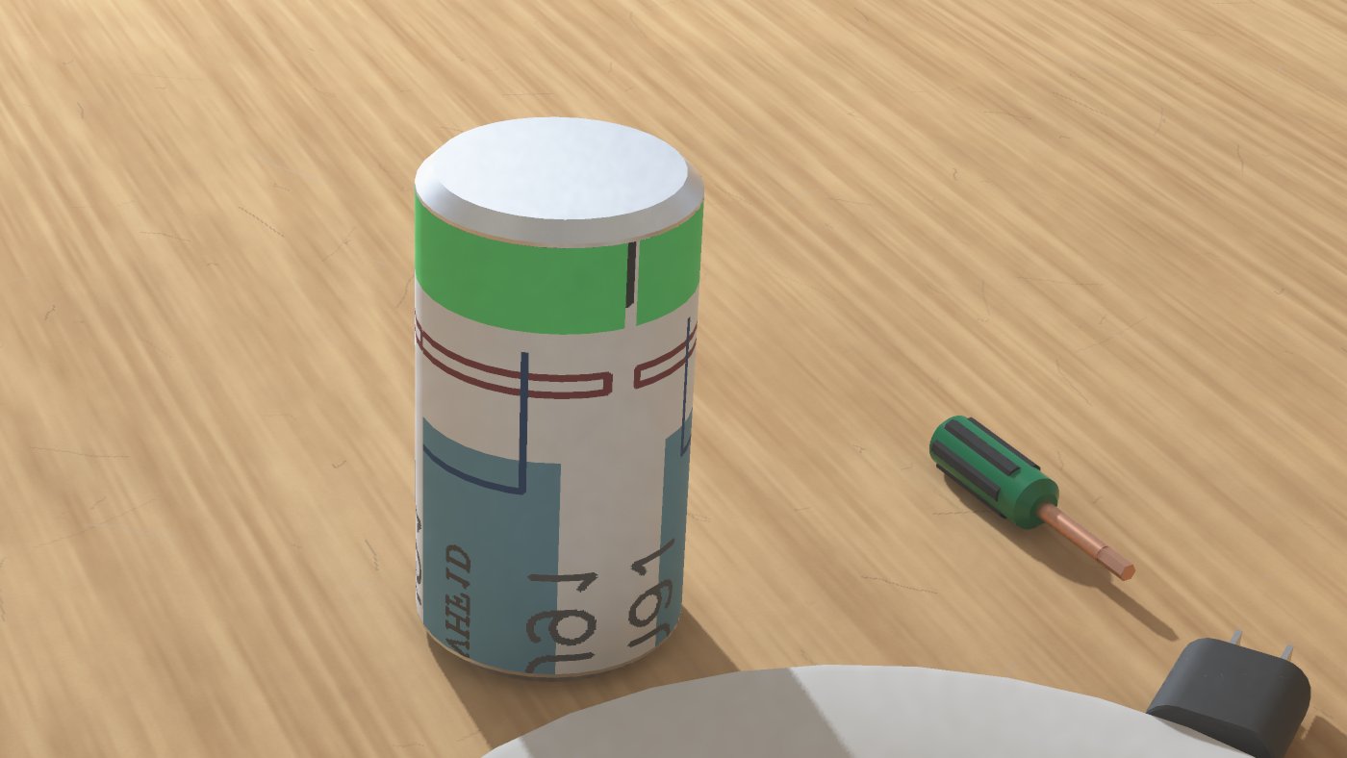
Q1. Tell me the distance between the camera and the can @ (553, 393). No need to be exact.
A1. 577mm

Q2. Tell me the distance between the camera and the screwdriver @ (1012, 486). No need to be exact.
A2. 685mm

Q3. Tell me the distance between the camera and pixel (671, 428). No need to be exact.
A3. 599mm

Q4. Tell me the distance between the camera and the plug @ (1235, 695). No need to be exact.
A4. 593mm

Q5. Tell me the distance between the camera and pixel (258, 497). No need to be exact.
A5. 688mm

